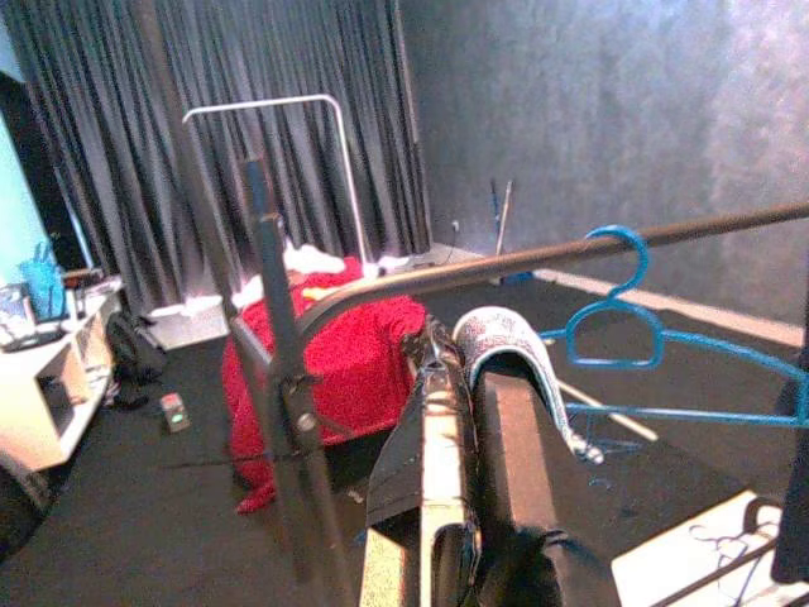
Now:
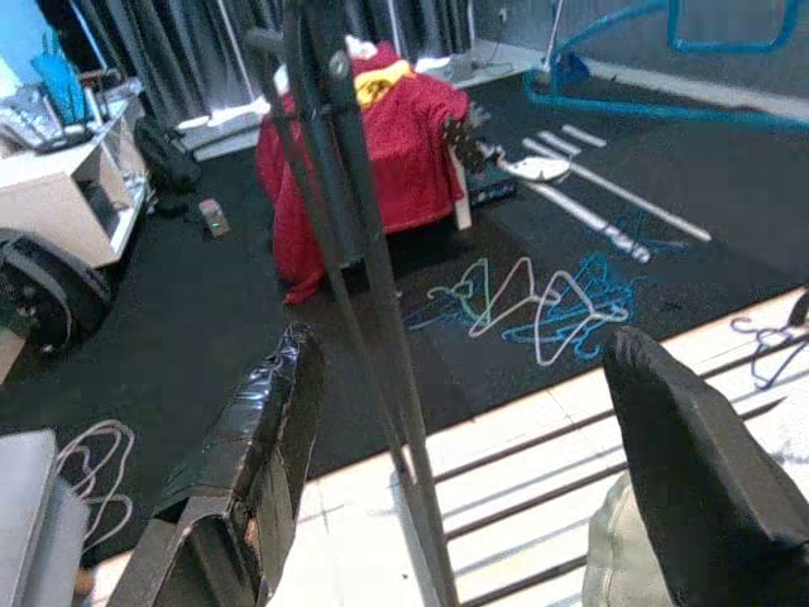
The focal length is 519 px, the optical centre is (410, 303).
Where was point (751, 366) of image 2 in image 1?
[718, 584]
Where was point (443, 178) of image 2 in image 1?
[402, 388]
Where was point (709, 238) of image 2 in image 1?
[656, 438]
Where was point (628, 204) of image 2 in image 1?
[578, 402]
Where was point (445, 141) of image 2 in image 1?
[404, 353]
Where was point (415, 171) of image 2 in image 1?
[376, 381]
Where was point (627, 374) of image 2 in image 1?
on the gripper
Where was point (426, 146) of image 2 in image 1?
[386, 358]
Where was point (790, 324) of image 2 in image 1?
[745, 531]
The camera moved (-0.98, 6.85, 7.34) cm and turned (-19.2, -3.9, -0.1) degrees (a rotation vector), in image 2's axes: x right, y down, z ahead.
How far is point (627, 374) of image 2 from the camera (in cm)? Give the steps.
In image 1: it moves with the camera, so can't triangulate
Depth by eye: about 9.4 cm
